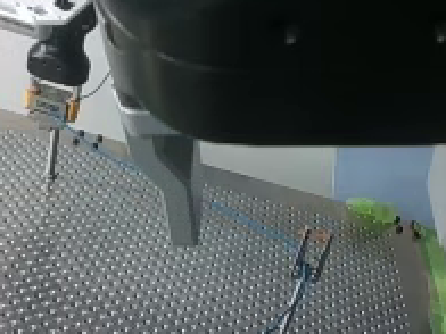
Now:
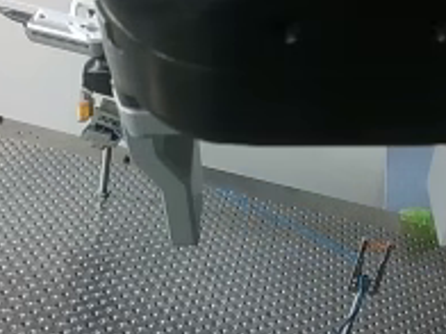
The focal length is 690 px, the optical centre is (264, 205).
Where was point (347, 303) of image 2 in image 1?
[290, 290]
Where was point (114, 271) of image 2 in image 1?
[59, 254]
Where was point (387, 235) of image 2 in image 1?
[333, 223]
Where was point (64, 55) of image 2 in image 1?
[8, 36]
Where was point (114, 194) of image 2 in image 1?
[62, 176]
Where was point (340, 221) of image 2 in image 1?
[287, 209]
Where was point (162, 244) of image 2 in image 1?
[110, 228]
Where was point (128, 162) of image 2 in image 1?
[77, 145]
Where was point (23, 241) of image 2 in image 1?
out of view
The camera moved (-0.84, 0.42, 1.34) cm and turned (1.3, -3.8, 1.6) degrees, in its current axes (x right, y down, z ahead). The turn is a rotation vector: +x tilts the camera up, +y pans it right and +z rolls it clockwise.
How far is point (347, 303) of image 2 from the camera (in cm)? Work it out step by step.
Match in image 1: (290, 290)
Lens distortion: small
With the camera's turn undone = (290, 290) rotated by (-1.3, 3.8, -1.6) degrees = (339, 305)
Shift in x = 339 - 347 = -8 px, too small to triangulate
Estimated depth ≈ 86.8 cm
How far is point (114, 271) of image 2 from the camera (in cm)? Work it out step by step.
Match in image 1: (59, 254)
Lens distortion: small
With the camera's turn undone = (59, 254) rotated by (-1.3, 3.8, -1.6) degrees = (109, 274)
Shift in x = 109 - 114 = -5 px, too small to triangulate
Estimated depth ≈ 82.4 cm
